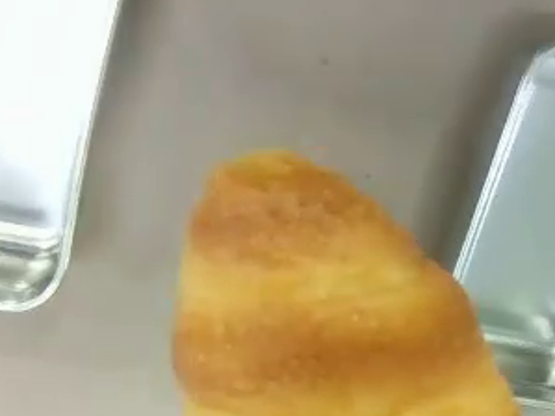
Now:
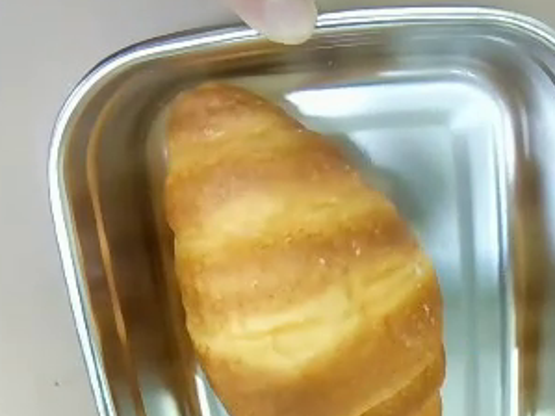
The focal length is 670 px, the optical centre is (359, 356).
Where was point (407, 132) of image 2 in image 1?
out of view
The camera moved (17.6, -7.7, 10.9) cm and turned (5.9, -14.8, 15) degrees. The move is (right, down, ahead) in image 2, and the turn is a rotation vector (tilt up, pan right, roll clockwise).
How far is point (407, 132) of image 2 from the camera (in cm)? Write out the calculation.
In image 1: out of view, so can't triangulate
Estimated depth ≈ 18.6 cm
